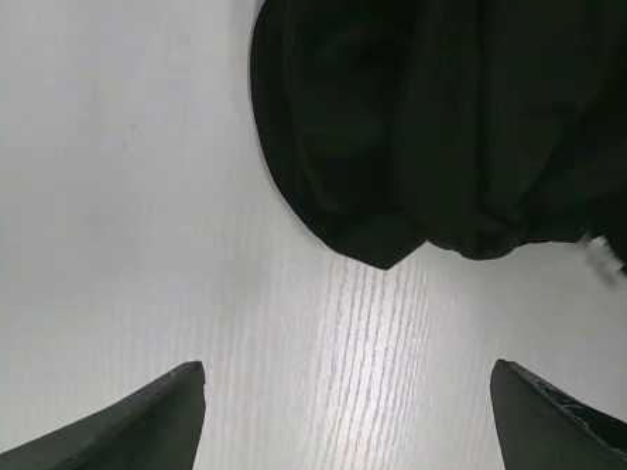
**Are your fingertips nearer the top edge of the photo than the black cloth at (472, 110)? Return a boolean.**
False.

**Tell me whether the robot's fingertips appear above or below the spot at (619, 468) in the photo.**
In the photo, the robot's fingertips are above the spot at (619, 468).

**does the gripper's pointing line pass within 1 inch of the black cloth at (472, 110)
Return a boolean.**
False

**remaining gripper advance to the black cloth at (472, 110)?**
Around 3.7 inches forward.

